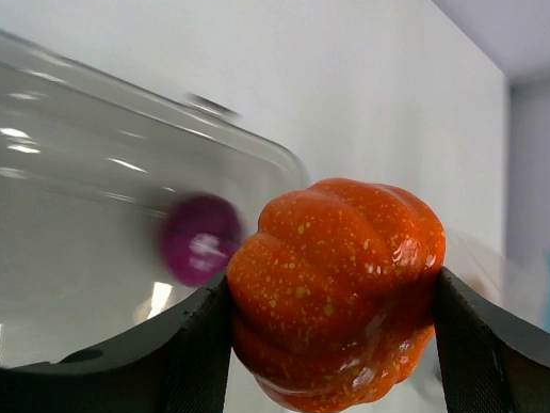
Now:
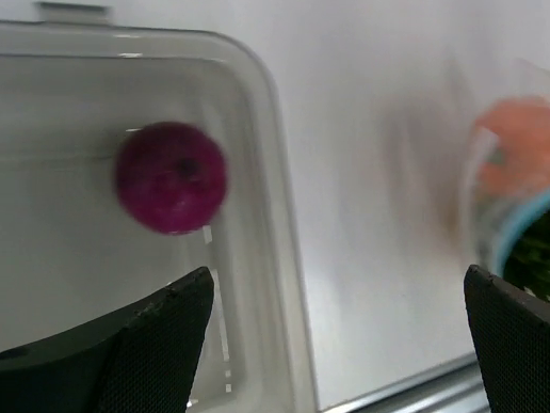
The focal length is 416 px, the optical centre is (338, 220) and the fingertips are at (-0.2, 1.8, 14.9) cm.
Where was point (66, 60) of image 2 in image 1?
[194, 137]
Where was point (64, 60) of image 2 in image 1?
[193, 136]
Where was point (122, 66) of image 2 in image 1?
[226, 153]
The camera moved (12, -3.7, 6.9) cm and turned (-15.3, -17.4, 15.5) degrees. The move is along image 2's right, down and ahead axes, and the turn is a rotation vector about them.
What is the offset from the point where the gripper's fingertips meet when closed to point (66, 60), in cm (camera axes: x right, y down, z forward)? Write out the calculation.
Match in image 1: (194, 137)
Lens distortion: small
Without the rotation = (194, 137) rotated by (15.3, 17.4, -15.5) degrees = (287, 49)
Shift in x = 287 - 66 = 221 px
Pixels from centre = 287 - 338 = -51 px
Depth = (focal length * move right - pixels from centre * move ahead) / shift = (416 * 12 - (-51) * 6.9) / 221 = (4992 - (-351.9)) / 221 = 5343.9 / 221 = 24.2 cm
Right of the camera = (x - centre x) * depth / focal length = (66 - 338) * 24.2 / 416 = -15.8 cm
Down from the camera = (y - centre y) * depth / focal length = (60 - 220) * 24.2 / 416 = -9.3 cm
From the fingertips = (right, down, depth) - fingertips = (-15.8, -9.3, 24.2) - (-0.2, 1.8, 14.9) = (-15.6, -11.1, 9.3) cm
Between the fingers? no
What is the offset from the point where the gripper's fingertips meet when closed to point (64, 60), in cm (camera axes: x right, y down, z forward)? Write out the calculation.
Match in image 1: (193, 136)
Lens distortion: small
Without the rotation = (193, 136) rotated by (15.3, 17.4, -15.5) degrees = (286, 49)
Shift in x = 286 - 64 = 222 px
Pixels from centre = 286 - 338 = -52 px
Depth = (focal length * move right - pixels from centre * move ahead) / shift = (416 * 12 - (-52) * 6.9) / 222 = (4992 - (-358.8)) / 222 = 5350.8 / 222 = 24.1 cm
Right of the camera = (x - centre x) * depth / focal length = (64 - 338) * 24.1 / 416 = -15.9 cm
Down from the camera = (y - centre y) * depth / focal length = (60 - 220) * 24.1 / 416 = -9.3 cm
From the fingertips = (right, down, depth) - fingertips = (-15.9, -9.3, 24.1) - (-0.2, 1.8, 14.9) = (-15.7, -11.1, 9.2) cm
Between the fingers? no
